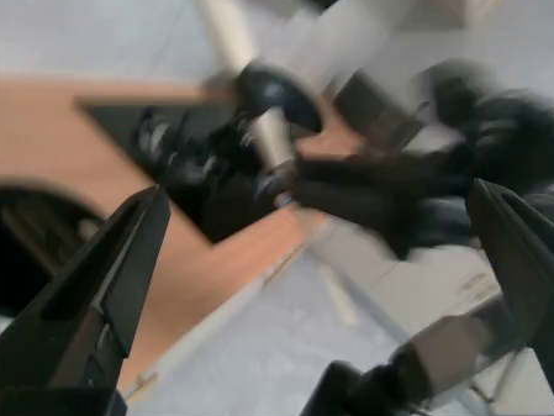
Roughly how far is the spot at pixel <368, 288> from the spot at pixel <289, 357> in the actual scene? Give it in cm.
61.7 cm.
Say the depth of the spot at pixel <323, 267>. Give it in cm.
230.6 cm.
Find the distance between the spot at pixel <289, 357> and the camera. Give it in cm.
182.6 cm.
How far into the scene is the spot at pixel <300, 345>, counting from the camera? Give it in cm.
189.1 cm.
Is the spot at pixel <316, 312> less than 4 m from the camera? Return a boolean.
True
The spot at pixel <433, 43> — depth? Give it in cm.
173.9 cm.
